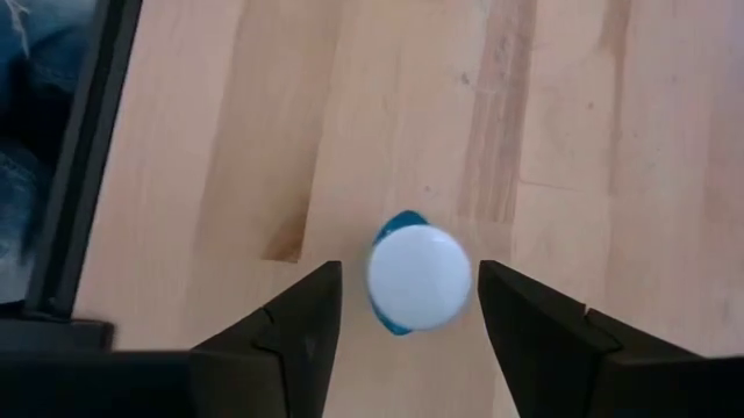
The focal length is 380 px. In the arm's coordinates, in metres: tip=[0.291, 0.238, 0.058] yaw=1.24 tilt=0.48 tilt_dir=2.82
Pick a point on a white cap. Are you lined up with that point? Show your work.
White cap: at (420, 282)
Where the gripper would land: (409, 275)
Gap right in the picture ≈ 0.000 m
Gap up in the picture ≈ 0.000 m
Picture right, in the arm's axes = (cos(yaw), sin(yaw)) = (cos(1.24), sin(1.24)) = (0.325, 0.946)
Picture up, in the arm's axes = (-sin(yaw), cos(yaw)) = (-0.946, 0.325)
Move = gap right * picture right + gap up * picture up = 0.000 * (0.325, 0.946) + 0.000 * (-0.946, 0.325) = (0.000, 0.000) m
Target = tip + move = (0.291, 0.238) + (0.000, 0.000) = (0.291, 0.238) m
Length of the move = sqrt(0.000^2 + 0.000^2) = 0.000 m
Lined up (within 0.02 m)? 0.000 < 0.02, so yes
